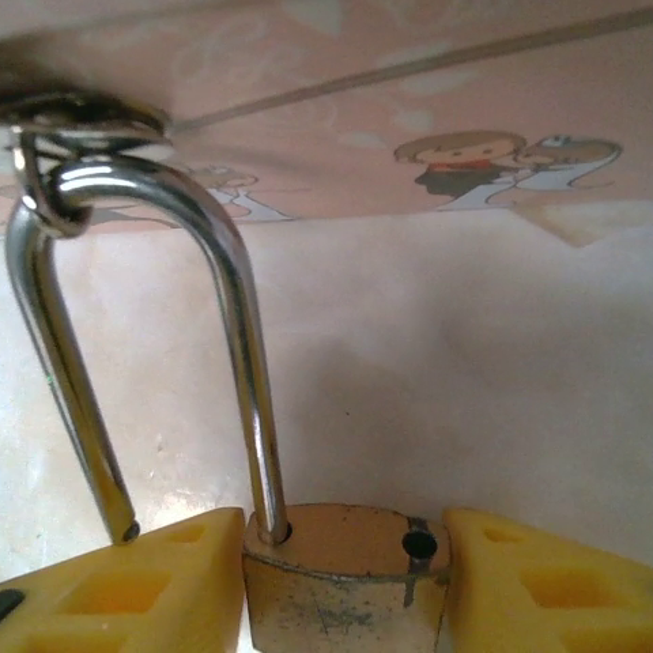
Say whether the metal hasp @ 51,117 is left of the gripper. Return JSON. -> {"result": true}
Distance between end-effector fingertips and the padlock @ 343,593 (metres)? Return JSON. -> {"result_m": 0.019}
